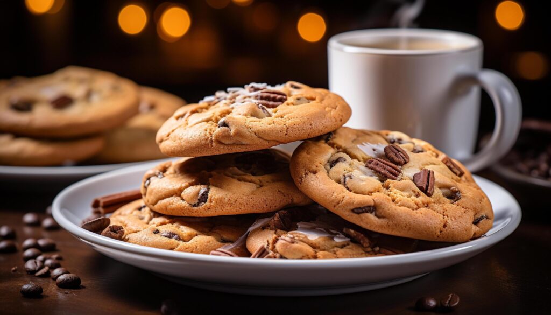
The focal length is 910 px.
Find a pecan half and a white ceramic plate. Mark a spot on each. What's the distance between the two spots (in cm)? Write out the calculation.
Pecan half: pixel (384, 168), depth: about 42.3 cm
White ceramic plate: pixel (270, 268), depth: about 37.8 cm
Difference across the image: about 6.7 cm
Depth difference = 42.3 - 37.8 = 4.5 cm
Distance = sqrt(difference across the image^2 + depth difference^2) = sqrt(6.7^2 + 4.5^2) = 8.1 cm
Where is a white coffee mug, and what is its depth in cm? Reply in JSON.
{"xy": [423, 88], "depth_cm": 53.8}
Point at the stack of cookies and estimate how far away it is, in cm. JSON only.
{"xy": [298, 186], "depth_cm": 41.4}
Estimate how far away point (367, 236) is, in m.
0.406
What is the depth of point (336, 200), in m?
0.397
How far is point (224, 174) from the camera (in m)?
0.436
